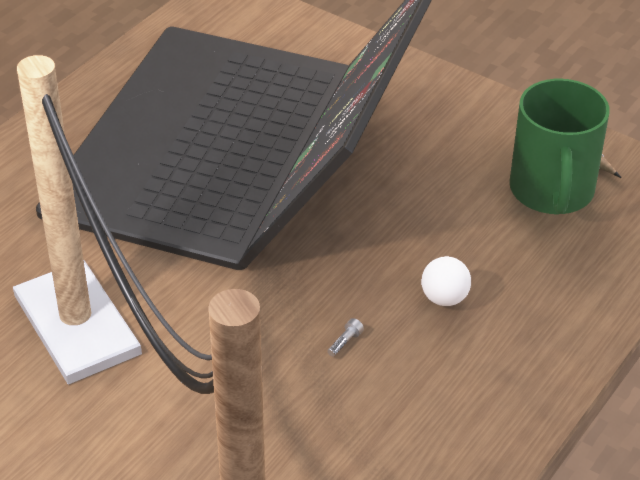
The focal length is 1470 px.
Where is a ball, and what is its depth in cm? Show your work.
Pixel: (446, 281)
Edge pixels: (422, 281), (470, 281)
Size in the image = 470 - 422 = 48 px
Real size ≈ 4.1 cm
Depth = focal length · real size / size in the image = 1470 · 4.1 / 48 = 125.6 cm
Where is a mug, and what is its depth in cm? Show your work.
Pixel: (555, 156)
Edge pixels: (545, 212), (569, 79)
Size in the image = √((569 - 545)² + (212 - 79)²) = 135 px
Real size ≈ 12.5 cm
Depth = focal length · real size / size in the image = 1470 · 12.5 / 135 = 136.1 cm
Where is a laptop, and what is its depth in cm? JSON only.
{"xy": [230, 138], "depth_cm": 142.0}
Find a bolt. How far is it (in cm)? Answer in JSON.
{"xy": [350, 332], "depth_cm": 124.0}
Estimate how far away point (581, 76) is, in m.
2.565
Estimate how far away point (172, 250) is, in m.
1.318
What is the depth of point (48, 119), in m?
1.073
